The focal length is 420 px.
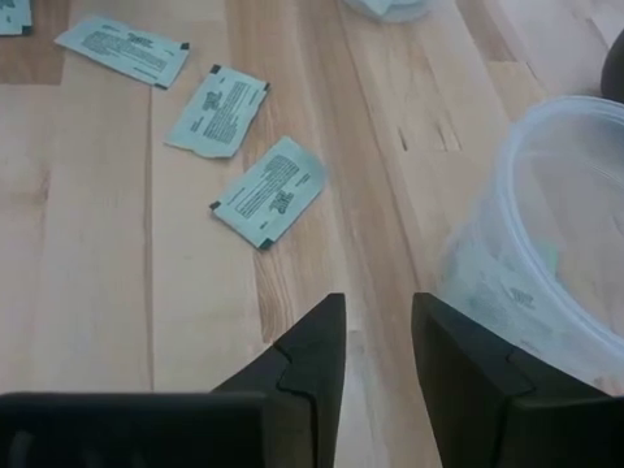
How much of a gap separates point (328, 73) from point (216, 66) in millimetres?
67

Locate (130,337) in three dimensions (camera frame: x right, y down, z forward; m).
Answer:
(-0.073, 0.042, 0.175)

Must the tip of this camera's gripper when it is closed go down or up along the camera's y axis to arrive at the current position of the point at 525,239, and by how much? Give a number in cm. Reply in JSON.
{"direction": "up", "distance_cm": 1.8}

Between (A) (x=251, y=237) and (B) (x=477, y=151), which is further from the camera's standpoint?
(B) (x=477, y=151)

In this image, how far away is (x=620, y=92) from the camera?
0.265 metres

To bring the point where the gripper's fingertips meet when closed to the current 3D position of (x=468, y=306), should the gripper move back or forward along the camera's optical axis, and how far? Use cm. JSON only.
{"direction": "forward", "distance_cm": 6.8}

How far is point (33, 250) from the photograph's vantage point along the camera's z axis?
186 millimetres

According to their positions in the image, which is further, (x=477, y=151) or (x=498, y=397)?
(x=477, y=151)

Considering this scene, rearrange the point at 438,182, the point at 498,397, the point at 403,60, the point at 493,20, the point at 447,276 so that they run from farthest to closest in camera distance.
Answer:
the point at 493,20 → the point at 403,60 → the point at 438,182 → the point at 447,276 → the point at 498,397

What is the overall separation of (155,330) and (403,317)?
109mm

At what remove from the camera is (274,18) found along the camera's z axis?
27.8 centimetres

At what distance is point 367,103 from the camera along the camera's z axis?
25.7 centimetres

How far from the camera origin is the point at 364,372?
182 mm

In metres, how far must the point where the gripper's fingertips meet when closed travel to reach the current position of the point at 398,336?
0.091

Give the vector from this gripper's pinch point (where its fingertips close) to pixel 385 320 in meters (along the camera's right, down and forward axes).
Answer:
(0.017, 0.021, 0.087)

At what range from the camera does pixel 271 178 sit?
0.219 metres

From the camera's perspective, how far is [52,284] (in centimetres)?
18.0

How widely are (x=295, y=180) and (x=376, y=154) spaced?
52 millimetres

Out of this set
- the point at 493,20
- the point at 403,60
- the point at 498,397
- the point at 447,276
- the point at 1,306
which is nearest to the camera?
the point at 498,397

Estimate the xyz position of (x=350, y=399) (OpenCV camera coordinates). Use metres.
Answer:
(0.016, 0.070, 0.176)

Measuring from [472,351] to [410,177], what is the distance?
6.89 inches

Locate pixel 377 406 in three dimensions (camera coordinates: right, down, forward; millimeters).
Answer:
(28, 73, 176)

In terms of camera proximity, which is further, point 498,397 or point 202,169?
point 202,169

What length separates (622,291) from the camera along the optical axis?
22.2 cm

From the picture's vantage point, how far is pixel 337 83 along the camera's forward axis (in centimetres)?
26.0

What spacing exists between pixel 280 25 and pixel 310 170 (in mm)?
115

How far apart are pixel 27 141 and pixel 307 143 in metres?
0.135
